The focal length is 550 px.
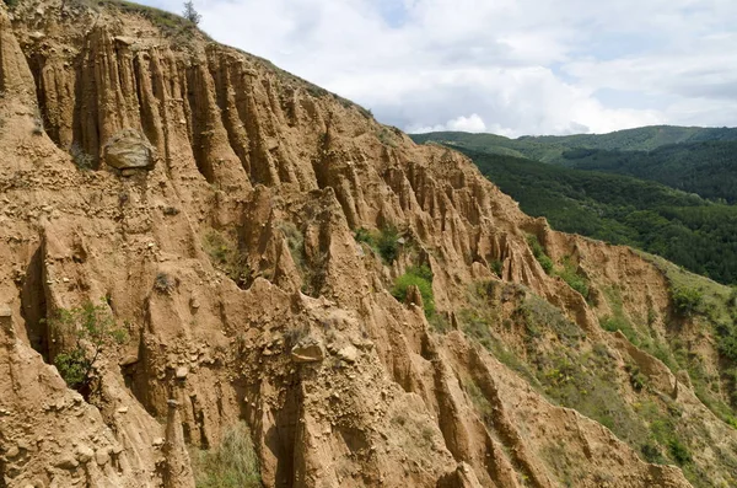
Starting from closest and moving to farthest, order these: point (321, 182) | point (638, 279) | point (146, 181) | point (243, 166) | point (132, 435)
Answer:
1. point (132, 435)
2. point (146, 181)
3. point (243, 166)
4. point (321, 182)
5. point (638, 279)

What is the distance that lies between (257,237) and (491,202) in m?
33.6

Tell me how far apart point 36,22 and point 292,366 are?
1710cm

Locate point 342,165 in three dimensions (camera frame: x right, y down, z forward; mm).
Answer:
(-1553, -4624, 32562)

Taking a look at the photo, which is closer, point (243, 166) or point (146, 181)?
point (146, 181)

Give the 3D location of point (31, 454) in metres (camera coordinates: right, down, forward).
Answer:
(-6.49, 4.04, 10.66)

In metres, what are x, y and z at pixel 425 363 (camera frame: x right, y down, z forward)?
(2.13, 4.45, 20.67)

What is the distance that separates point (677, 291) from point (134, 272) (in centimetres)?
5367

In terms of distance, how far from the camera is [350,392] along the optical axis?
49.5 ft

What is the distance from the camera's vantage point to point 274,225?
21516 millimetres

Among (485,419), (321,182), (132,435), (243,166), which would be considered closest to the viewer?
(132,435)

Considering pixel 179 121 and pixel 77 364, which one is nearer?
pixel 77 364

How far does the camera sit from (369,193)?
3447 cm

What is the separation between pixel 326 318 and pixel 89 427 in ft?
22.2

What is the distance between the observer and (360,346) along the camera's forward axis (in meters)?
16.1

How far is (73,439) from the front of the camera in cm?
1105

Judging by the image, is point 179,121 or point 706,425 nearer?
point 179,121

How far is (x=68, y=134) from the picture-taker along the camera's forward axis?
20.7 meters

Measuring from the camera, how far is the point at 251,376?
15703 mm

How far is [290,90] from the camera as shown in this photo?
33.3m

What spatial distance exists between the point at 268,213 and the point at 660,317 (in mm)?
45364

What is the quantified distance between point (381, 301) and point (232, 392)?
312 inches

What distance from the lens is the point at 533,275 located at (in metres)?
43.7
